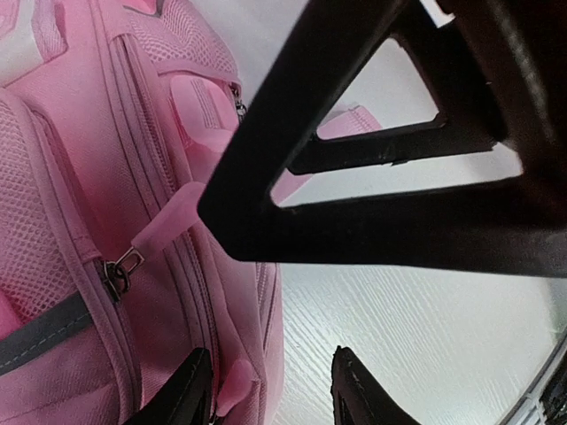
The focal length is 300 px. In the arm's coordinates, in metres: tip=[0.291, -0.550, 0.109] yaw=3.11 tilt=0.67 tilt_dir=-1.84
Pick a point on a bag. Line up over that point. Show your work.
Bag: at (119, 111)
Going straight down, the gripper lands at: (267, 344)
Offset right in the picture ≈ -0.060 m
Offset up in the picture ≈ 0.087 m
Picture right, in the arm's axes = (cos(yaw), sin(yaw)) = (cos(3.11), sin(3.11)) = (-1.000, 0.032)
Picture up, in the arm's axes = (-sin(yaw), cos(yaw)) = (-0.032, -1.000)
Move = offset right · picture right + offset up · picture up = -0.060 · (-1.000, 0.032) + 0.087 · (-0.032, -1.000) = (0.057, -0.089) m
New position = tip + move = (0.291, -0.550) + (0.057, -0.089) = (0.348, -0.639) m
Length of the move = √(0.057² + (-0.089)²) = 0.106 m
Lined up already (within 0.02 m)? 0.106 ≥ 0.02, so no
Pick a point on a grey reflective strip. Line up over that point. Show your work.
Grey reflective strip: at (59, 323)
Going straight down, the gripper lands at: (267, 344)
Offset right in the picture ≈ -0.067 m
Offset up in the picture ≈ 0.013 m
Picture right, in the arm's axes = (cos(yaw), sin(yaw)) = (cos(3.11), sin(3.11)) = (-1.000, 0.032)
Picture up, in the arm's axes = (-sin(yaw), cos(yaw)) = (-0.032, -1.000)
Move = offset right · picture right + offset up · picture up = -0.067 · (-1.000, 0.032) + 0.013 · (-0.032, -1.000) = (0.067, -0.015) m
New position = tip + move = (0.291, -0.550) + (0.067, -0.015) = (0.358, -0.565) m
Length of the move = √(0.067² + (-0.015)²) = 0.069 m
Lined up already (within 0.02 m)? 0.069 ≥ 0.02, so no
